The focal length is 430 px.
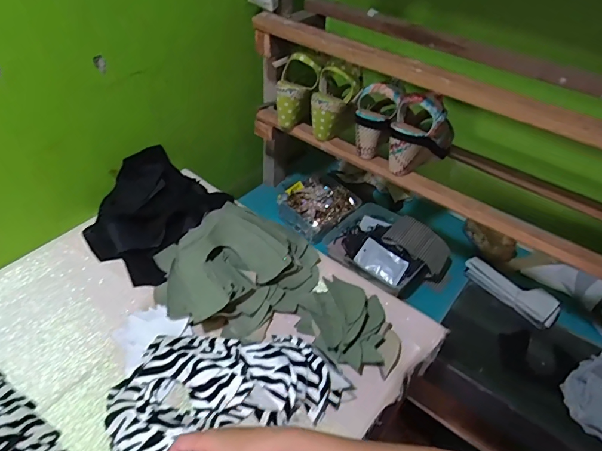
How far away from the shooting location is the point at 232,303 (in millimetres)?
655

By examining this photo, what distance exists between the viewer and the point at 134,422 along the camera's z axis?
1.772 ft

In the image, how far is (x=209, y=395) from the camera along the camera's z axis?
0.57m

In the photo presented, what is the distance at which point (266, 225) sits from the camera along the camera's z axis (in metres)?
0.72

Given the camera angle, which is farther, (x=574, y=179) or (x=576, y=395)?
(x=574, y=179)

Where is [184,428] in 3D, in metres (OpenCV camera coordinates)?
(-0.147, 0.256, 0.541)

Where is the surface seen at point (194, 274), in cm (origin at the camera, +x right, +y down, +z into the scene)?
(-16.6, 7.7, 67.1)

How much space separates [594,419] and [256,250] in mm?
614

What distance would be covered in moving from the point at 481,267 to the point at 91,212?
2.597ft

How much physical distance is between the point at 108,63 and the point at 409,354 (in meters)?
0.68

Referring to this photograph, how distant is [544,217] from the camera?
2.935ft

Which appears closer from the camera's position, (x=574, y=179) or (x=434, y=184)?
(x=434, y=184)

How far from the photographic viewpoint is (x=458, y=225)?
3.423ft

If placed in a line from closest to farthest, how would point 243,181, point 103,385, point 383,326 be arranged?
point 103,385, point 383,326, point 243,181

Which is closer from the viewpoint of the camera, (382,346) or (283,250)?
(382,346)

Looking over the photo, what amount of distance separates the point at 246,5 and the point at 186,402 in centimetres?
75.4

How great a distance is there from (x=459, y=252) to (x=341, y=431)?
0.56 metres

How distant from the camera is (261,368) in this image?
0.60m

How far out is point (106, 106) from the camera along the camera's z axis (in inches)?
29.36

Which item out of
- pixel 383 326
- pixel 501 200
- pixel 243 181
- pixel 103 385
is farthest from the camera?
pixel 243 181

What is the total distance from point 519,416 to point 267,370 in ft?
1.50

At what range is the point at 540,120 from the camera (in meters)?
0.60

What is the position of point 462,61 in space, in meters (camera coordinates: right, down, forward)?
(0.295, -0.301, 0.784)
